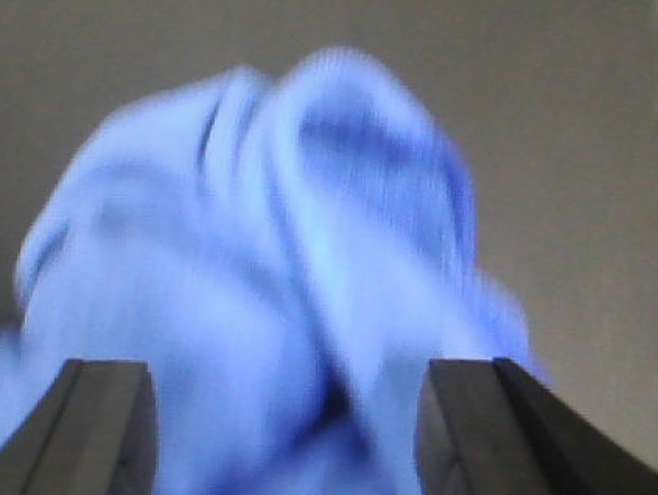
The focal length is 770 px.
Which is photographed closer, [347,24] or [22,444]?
[22,444]

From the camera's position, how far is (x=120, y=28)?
0.212m

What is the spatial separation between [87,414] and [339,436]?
6.5 centimetres

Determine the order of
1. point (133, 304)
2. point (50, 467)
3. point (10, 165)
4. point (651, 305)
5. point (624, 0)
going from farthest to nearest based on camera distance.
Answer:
point (624, 0) > point (651, 305) > point (10, 165) > point (133, 304) > point (50, 467)

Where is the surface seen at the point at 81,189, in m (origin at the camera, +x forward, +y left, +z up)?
(0.175, 0.057, 0.013)

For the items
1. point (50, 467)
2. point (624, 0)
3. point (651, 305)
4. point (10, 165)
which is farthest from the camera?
point (624, 0)

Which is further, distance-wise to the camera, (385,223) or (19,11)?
(19,11)

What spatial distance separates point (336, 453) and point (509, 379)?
0.052 metres

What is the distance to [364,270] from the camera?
0.151 m

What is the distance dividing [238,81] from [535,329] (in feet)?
0.329

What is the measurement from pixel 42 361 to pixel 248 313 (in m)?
0.044

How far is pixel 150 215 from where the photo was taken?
16.0 centimetres

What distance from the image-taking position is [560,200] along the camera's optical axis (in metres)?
0.220

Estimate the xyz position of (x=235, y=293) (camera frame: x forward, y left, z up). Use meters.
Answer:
(0.152, 0.018, -0.009)

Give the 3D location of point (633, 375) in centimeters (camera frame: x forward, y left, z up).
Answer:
(20.8, -7.9, -3.3)

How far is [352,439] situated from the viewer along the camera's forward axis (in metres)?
0.150

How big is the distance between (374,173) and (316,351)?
4.4 centimetres

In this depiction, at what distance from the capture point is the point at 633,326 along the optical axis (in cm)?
21.3

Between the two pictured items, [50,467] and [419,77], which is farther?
[419,77]

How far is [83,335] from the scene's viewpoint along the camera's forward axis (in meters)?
0.154

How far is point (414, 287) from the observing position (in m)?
0.154

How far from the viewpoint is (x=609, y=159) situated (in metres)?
0.227

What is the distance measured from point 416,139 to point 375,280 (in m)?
0.045
